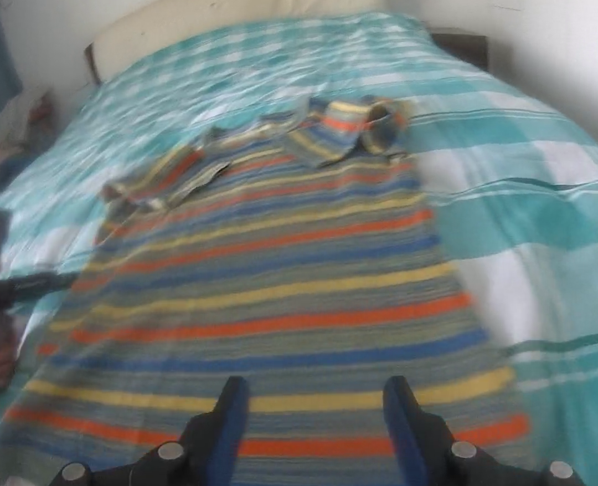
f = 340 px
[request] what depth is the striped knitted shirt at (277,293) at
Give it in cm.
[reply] Approximately 23.2 centimetres.
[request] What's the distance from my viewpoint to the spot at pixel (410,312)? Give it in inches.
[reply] Approximately 7.7 inches.
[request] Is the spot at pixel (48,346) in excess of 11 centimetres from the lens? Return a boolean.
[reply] True
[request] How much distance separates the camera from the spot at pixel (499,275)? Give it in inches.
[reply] Approximately 7.9 inches.
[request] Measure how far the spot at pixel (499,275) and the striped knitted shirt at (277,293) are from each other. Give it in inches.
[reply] Approximately 6.0 inches.
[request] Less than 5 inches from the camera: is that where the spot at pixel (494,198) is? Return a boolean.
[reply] False
